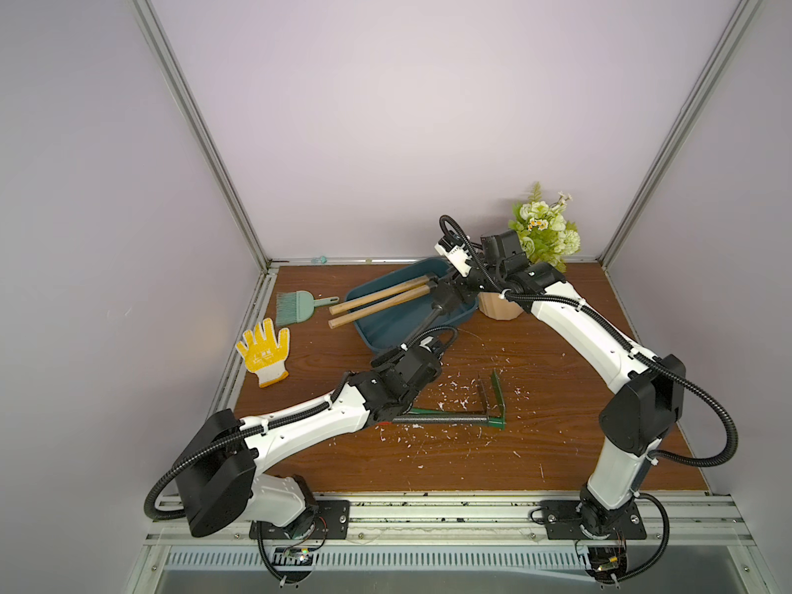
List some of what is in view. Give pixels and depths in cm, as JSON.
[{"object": "aluminium front rail frame", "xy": [378, 521], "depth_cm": 76.5}, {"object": "yellow white work glove", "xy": [266, 357], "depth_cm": 100.1}]
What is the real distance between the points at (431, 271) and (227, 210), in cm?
64.1
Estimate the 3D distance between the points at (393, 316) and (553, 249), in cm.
50.4
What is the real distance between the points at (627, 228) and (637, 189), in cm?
12.9
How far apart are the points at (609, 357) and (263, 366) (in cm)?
85.3
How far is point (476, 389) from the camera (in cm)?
93.7
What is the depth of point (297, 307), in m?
1.11
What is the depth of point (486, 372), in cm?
97.3
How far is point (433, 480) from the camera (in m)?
0.80
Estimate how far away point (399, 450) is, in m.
0.85
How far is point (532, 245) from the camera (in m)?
0.88
